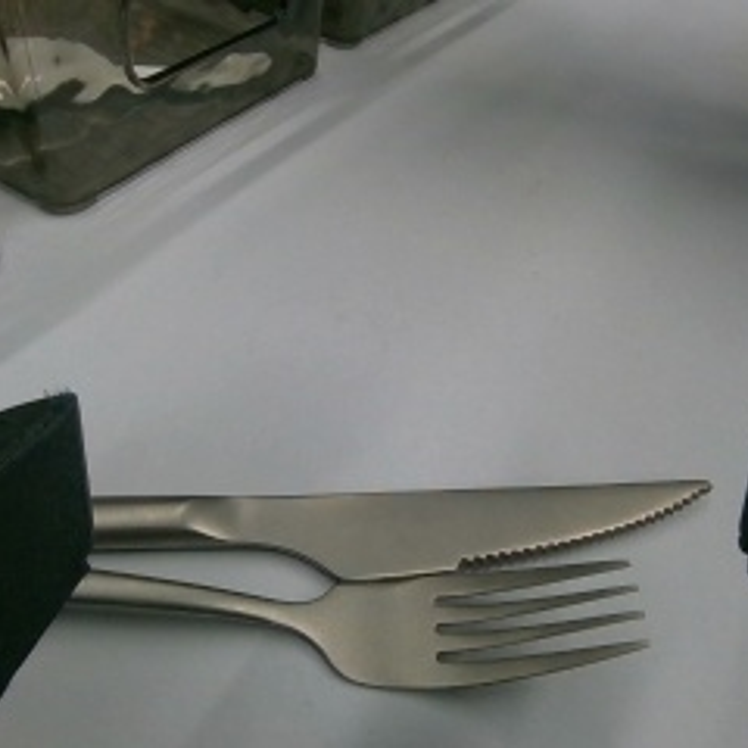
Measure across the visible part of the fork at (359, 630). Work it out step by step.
True size ≈ 2.0 cm
Edges: (359, 585), (361, 685)
Apparent size = √((361 - 359)² + (685 - 585)²) = 100 px
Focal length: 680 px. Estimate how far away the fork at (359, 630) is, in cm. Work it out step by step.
Depth = focal length · true size / apparent size = 680 · 2.0 / 100 = 13.6 cm
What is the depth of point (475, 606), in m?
0.147
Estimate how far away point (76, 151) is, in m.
0.207
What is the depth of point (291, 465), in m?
0.167
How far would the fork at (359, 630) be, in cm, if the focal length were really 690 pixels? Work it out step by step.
Depth = focal length · true size / apparent size = 690 · 2.0 / 100 = 13.8 cm
